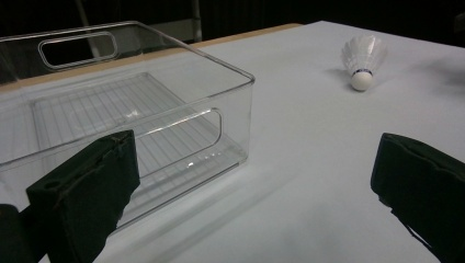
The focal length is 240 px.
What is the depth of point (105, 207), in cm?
7.0
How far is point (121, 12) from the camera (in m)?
1.290
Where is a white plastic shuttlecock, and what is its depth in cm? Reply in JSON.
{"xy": [365, 49], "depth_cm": 33.5}
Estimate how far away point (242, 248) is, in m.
0.152
